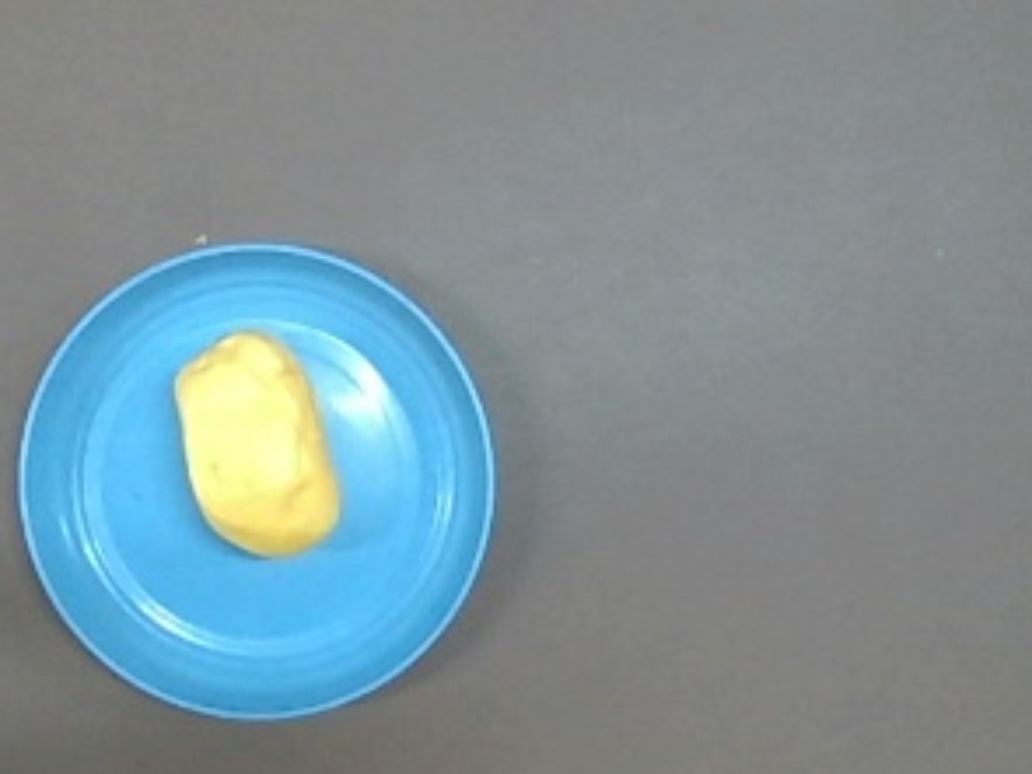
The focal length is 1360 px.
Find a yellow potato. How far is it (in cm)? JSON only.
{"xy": [260, 464], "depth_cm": 53.7}
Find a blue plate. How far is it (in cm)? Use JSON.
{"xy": [229, 632], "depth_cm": 57.9}
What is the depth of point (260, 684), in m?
0.572
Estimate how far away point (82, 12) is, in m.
0.572
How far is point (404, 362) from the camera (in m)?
0.573
